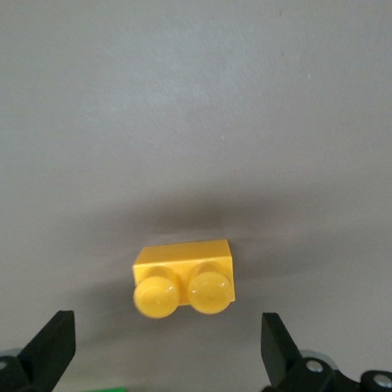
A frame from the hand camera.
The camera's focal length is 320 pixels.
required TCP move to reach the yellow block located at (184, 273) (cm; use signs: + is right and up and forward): (1, 1, 3)
